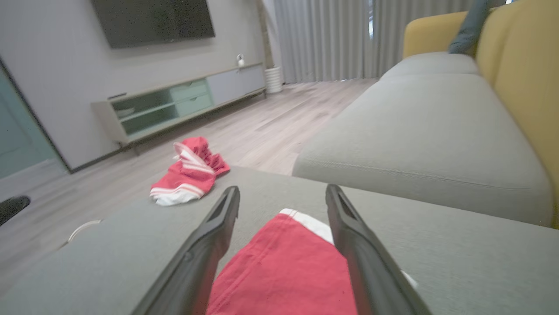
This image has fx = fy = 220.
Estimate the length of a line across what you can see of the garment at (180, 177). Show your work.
Actual size ~ 17.0 cm
Edge pixels: (156, 202), (209, 149)
Size in pixels = sqrt((209 - 156)**2 + (202 - 149)**2) = 75 px
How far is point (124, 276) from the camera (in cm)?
29.6
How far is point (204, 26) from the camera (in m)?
2.50
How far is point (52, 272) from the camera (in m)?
0.34
